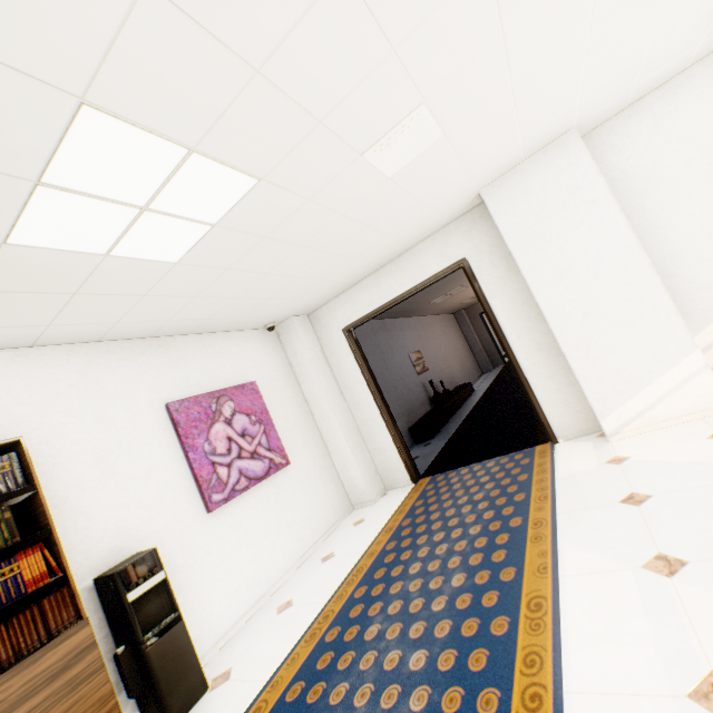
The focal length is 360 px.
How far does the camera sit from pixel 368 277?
5160 mm

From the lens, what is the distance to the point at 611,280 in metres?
3.51

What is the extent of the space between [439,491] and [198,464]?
2.80 m

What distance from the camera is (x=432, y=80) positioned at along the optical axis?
2.09m

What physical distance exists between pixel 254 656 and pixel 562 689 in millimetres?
2289

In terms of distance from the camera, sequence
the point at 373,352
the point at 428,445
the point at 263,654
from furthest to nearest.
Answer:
1. the point at 373,352
2. the point at 428,445
3. the point at 263,654

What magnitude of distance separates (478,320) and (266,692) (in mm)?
15731

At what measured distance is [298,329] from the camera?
212 inches

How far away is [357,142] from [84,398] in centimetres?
307

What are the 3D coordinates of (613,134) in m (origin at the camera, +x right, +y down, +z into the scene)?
(2.64, -2.29, 3.67)

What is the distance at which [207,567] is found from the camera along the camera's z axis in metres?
3.34

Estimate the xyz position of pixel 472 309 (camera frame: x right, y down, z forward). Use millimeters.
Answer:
(5332, -2169, 16328)

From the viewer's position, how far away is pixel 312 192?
2.62m

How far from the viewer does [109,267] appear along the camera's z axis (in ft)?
7.97

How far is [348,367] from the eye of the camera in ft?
18.1

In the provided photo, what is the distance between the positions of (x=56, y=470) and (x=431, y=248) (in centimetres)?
447

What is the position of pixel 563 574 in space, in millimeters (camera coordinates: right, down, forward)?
(1267, 1335, 2186)

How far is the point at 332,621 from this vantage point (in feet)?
9.08

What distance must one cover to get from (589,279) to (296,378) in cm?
394

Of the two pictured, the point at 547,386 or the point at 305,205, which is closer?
the point at 305,205

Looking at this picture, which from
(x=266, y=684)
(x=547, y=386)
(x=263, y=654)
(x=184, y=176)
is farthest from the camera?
(x=547, y=386)

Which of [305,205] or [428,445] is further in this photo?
[428,445]

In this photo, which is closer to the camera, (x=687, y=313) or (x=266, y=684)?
(x=266, y=684)
